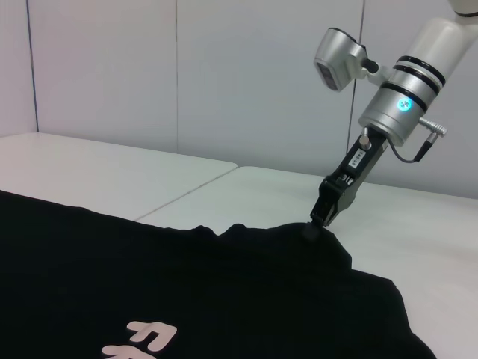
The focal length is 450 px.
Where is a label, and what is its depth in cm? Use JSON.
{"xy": [359, 155], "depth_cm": 49.3}
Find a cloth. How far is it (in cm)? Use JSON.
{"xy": [97, 286], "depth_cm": 45.0}
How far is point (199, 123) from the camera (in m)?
0.96
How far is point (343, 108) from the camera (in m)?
0.84
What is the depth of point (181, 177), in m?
0.82
